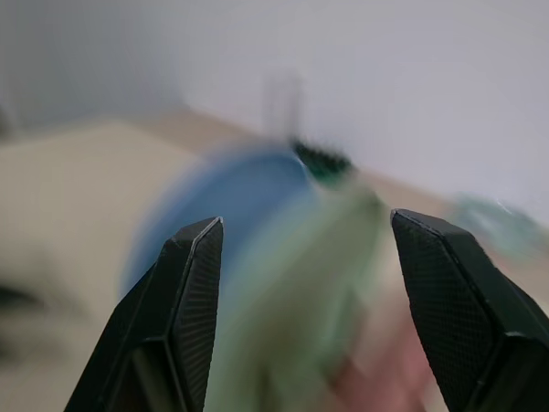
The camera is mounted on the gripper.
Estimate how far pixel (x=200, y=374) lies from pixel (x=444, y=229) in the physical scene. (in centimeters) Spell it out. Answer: Six centimetres.
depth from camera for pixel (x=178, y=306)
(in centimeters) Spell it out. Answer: Six centimetres.
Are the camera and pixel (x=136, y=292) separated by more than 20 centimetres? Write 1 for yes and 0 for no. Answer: 0
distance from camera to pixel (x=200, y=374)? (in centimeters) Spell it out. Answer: Seven centimetres.
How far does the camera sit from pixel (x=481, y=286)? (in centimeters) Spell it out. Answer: Six centimetres.
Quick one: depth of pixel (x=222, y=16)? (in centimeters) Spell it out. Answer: Seventy-eight centimetres.
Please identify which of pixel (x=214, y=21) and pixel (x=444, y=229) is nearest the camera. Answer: Pixel (x=444, y=229).
